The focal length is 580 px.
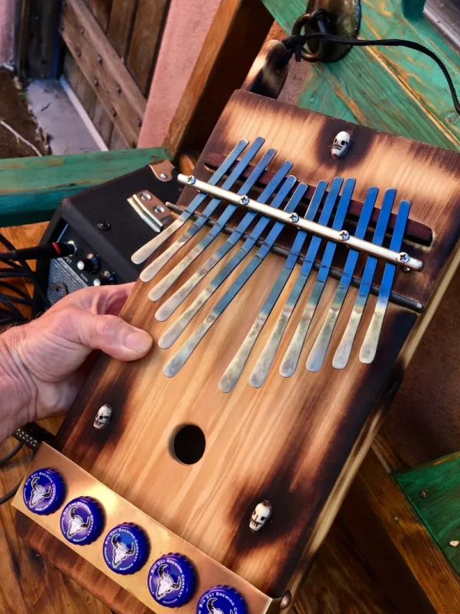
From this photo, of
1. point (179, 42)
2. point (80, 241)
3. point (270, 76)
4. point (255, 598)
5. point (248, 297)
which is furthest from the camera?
point (179, 42)

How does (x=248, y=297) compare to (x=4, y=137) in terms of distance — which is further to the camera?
(x=4, y=137)

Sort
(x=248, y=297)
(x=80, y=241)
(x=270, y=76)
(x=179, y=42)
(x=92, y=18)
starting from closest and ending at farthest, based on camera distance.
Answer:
(x=248, y=297) → (x=270, y=76) → (x=80, y=241) → (x=179, y=42) → (x=92, y=18)

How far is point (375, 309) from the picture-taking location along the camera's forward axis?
0.56 m

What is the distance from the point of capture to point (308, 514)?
53 centimetres

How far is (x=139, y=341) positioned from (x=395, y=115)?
18.4 inches

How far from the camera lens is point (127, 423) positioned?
0.61 m

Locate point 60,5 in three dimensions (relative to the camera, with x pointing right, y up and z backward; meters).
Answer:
(-0.63, 1.11, -2.23)

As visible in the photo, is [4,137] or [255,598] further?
[4,137]

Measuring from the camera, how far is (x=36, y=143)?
2.26 m

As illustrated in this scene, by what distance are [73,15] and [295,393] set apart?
6.77 ft

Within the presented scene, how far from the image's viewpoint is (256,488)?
0.55 meters

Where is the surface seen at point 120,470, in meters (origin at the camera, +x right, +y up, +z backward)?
(-0.11, -0.17, -0.60)

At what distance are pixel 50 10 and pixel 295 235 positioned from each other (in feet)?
6.62

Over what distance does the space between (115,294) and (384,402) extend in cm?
39

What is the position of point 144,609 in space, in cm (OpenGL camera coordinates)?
(-8, -29, -56)

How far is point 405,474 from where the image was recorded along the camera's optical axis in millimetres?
807

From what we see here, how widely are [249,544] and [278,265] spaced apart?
0.28 metres

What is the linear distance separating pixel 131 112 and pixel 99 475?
1.54 metres

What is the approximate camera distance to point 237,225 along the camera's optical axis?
25.9 inches

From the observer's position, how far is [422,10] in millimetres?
792

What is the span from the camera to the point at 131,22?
6.13 feet

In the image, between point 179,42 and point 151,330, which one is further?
point 179,42
